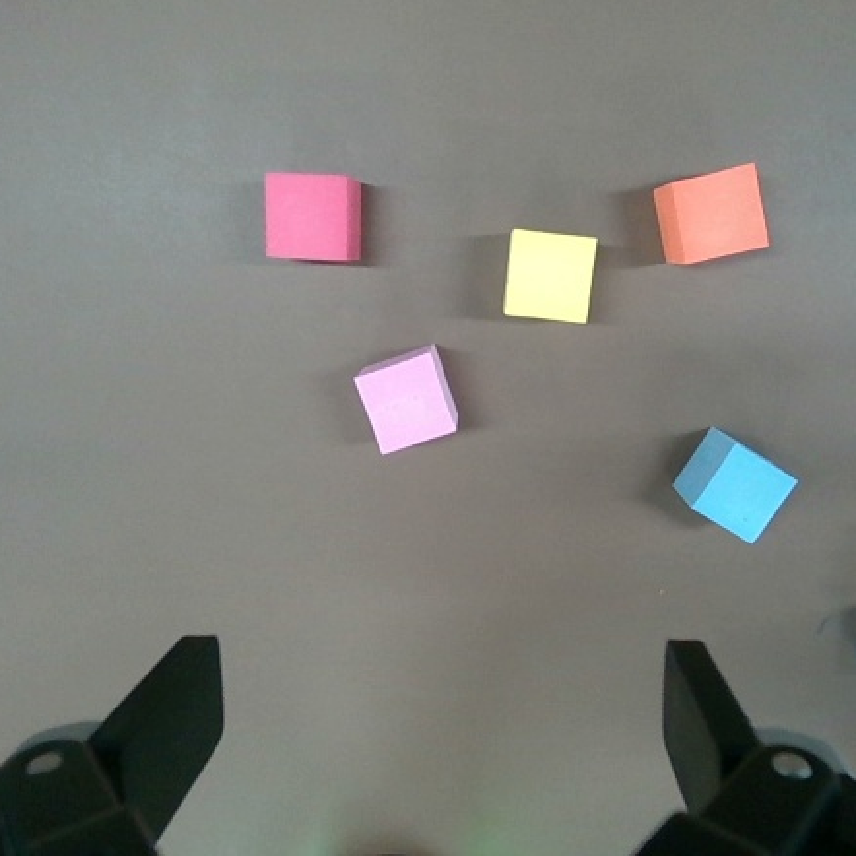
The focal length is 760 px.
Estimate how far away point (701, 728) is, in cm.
12.4
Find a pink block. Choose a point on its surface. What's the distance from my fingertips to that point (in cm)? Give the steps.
Where the fingertips would meet: at (442, 683), depth ≈ 16.4 cm
Pink block: at (313, 206), depth ≈ 53.4 cm
Forward = object depth - fingertip depth = 53.4 - 16.4 = 37.0 cm
Right of the fingertips ≈ -11.5 cm
Down from the fingertips ≈ -19.9 cm
Distance = √(forward² + right² + down²) = √(37.0² + (-11.5)² + (-19.9)²) = 43.6 cm
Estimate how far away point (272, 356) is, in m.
0.614
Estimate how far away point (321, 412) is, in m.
0.624
